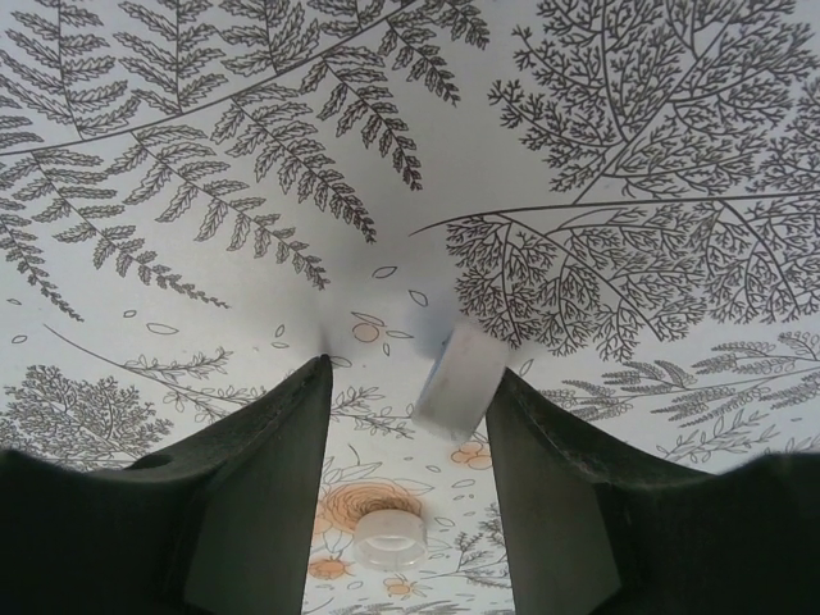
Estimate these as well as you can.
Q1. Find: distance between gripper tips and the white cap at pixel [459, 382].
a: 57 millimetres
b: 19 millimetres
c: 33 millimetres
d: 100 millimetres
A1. b: 19 millimetres

